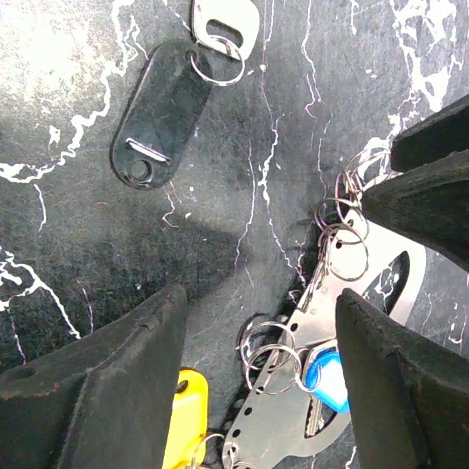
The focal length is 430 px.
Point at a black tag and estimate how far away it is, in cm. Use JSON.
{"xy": [163, 112], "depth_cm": 13.5}
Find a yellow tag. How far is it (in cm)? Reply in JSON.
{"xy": [187, 430], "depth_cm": 16.7}
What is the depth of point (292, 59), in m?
0.16
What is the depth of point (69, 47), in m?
0.12
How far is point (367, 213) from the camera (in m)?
0.14
